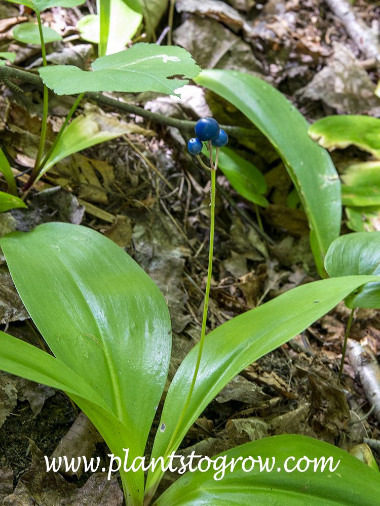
I'd like the distance from the camera to the leaf with hole @ [125, 71]. Measure in inches. Just the number.
Answer: 10.1
I wonder if the green plant stem @ [207, 295] is further away from the camera than the point at [64, 270].
Answer: No.
Can you measure the point at [64, 270] to the green plant stem @ [207, 295]? Measure in inches. Just the number.
Answer: 4.4
Tell me how far into the scene the point at [73, 358] sits, measured from the camera. Measure in inches. Just the number.
Answer: 10.5
